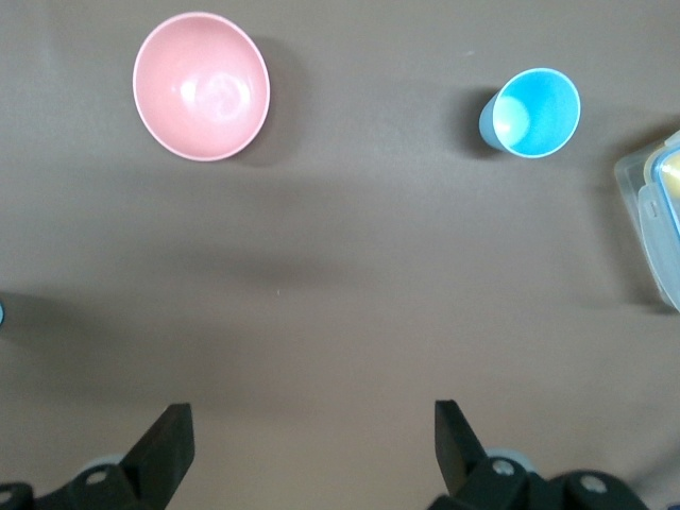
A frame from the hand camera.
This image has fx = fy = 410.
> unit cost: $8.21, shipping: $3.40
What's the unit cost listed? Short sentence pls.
The unit cost is $8.21.
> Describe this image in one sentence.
Two black gripper fingers point at a plain grey-brown surface holding a pink bowl, a blue cup and part of a clear plastic container at the right edge.
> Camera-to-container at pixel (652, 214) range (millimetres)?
390 mm.
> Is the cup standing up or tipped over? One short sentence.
The cup is standing upright.
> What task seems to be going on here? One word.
Manipulation
